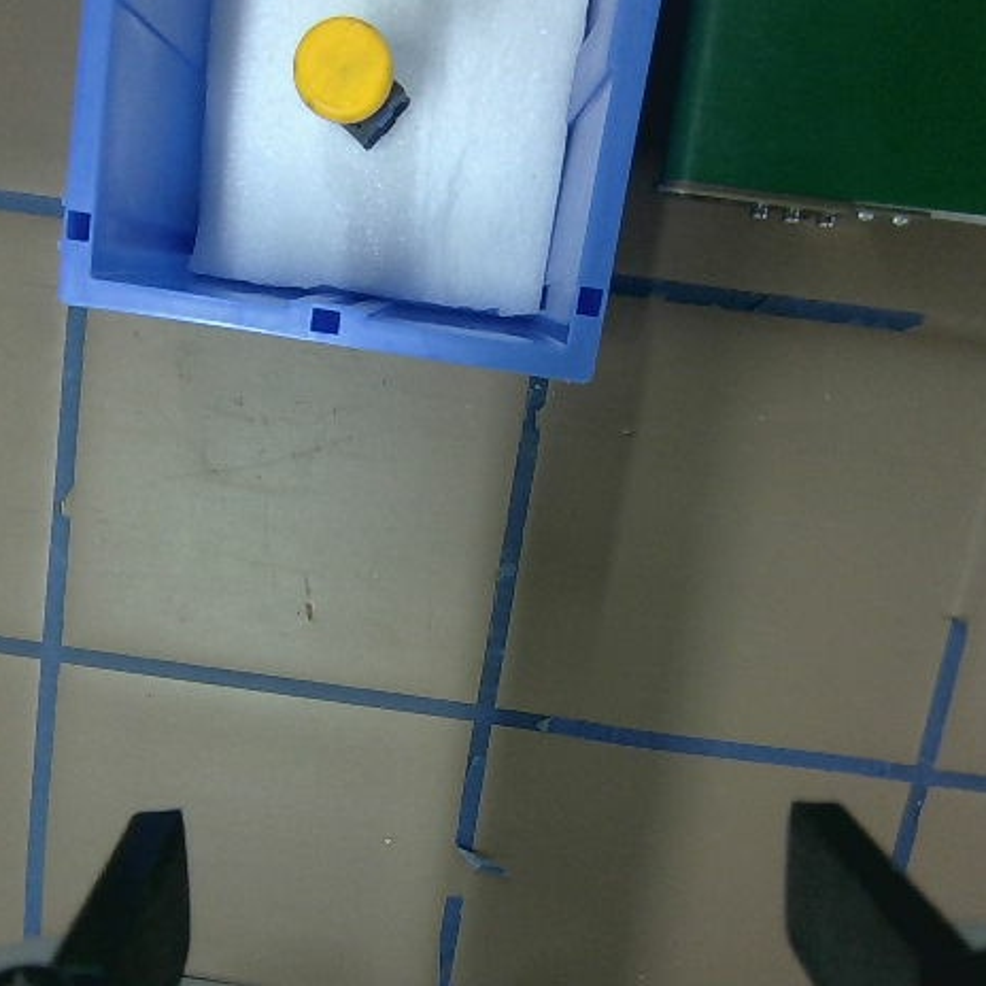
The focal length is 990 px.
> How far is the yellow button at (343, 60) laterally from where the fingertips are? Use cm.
left by 3.7 cm
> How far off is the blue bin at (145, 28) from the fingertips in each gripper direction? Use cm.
left by 11.4 cm, up by 20.6 cm, forward by 24.5 cm
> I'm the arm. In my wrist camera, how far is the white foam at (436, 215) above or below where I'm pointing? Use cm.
up by 14.6 cm
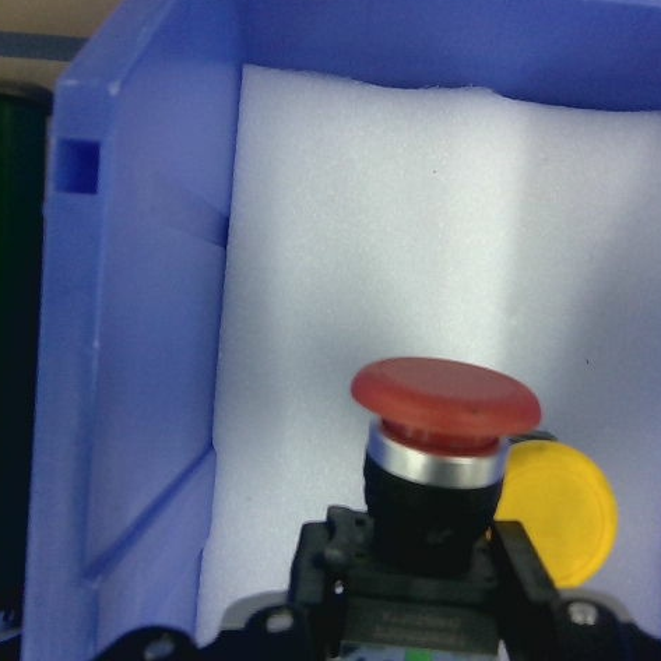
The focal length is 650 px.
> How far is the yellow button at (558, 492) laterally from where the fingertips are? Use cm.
right by 3.6 cm
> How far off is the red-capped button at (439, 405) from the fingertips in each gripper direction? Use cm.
right by 0.4 cm, up by 4.4 cm, back by 2.1 cm
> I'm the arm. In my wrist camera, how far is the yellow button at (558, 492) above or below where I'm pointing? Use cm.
up by 1.6 cm
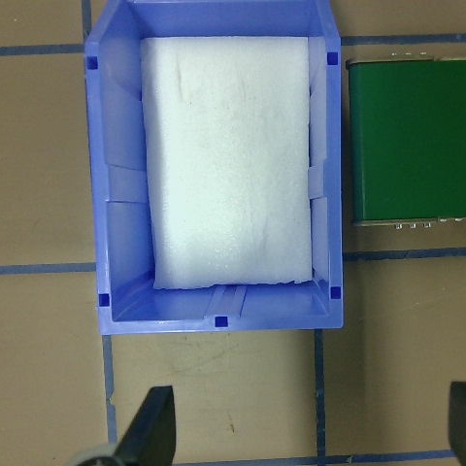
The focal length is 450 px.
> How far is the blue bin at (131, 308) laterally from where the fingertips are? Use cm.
left by 14.2 cm
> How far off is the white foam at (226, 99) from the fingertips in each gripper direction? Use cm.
left by 6.3 cm, up by 16.1 cm, forward by 32.4 cm
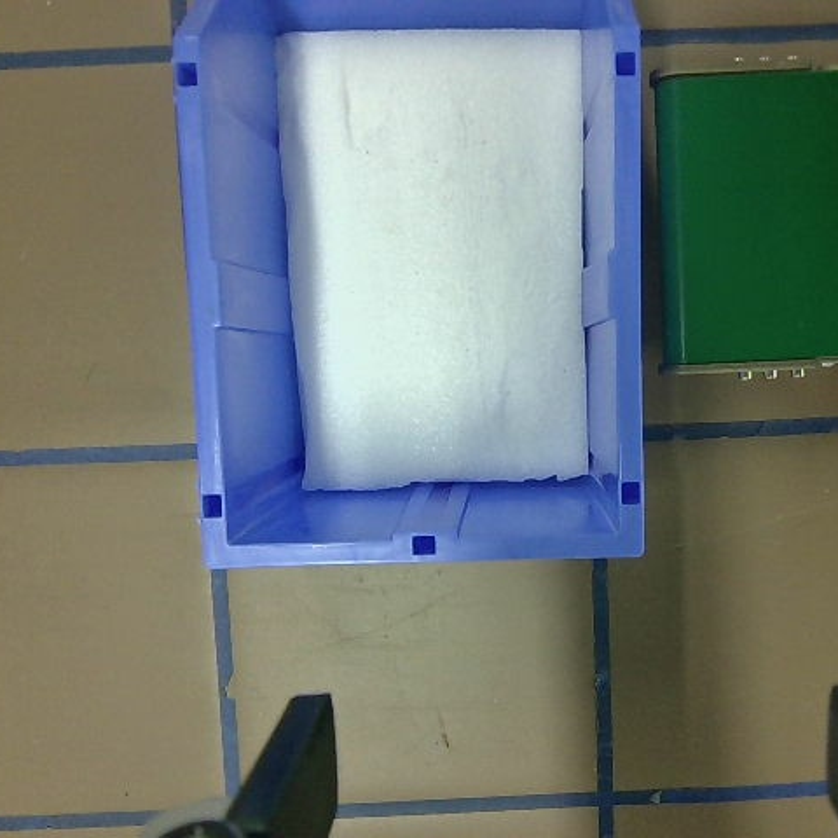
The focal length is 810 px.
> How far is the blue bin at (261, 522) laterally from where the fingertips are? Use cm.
left by 14.0 cm
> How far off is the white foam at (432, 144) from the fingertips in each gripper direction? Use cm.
left by 6.1 cm, up by 18.0 cm, forward by 32.1 cm
